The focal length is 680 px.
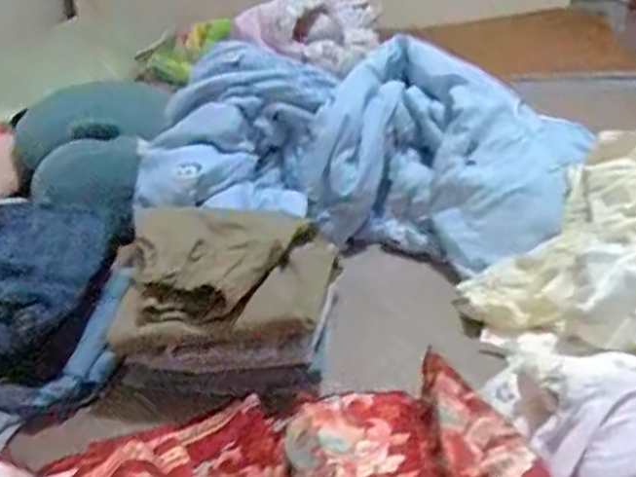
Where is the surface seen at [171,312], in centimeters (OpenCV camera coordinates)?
(-15.5, 7.9, 72.0)

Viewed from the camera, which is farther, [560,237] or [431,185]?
[431,185]

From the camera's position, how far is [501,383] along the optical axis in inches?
28.67

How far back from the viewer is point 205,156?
0.982 metres

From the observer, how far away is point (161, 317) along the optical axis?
722mm

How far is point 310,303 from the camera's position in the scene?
0.770m

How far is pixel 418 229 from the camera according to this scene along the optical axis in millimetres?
1015

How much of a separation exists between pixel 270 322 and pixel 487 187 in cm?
39.4

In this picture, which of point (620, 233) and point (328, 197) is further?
point (328, 197)

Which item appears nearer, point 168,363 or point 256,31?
point 168,363

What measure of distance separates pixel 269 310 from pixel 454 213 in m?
0.373

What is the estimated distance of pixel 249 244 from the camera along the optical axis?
2.506 ft

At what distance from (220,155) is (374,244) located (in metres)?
0.272

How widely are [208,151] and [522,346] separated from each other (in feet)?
1.661

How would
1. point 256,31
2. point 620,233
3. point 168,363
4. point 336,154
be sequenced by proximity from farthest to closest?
point 256,31 → point 336,154 → point 620,233 → point 168,363

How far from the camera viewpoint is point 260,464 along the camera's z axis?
2.130 ft

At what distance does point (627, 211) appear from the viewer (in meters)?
0.809

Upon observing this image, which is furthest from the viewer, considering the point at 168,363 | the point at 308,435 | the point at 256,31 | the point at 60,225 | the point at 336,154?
the point at 256,31

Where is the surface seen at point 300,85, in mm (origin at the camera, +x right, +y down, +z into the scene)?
(-29, -253, 1122)

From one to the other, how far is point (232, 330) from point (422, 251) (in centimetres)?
38.6

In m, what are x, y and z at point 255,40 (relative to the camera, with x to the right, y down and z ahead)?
(-0.111, -0.354, 1.215)

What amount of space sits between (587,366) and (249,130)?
64.6 centimetres

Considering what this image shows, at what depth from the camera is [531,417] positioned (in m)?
0.639
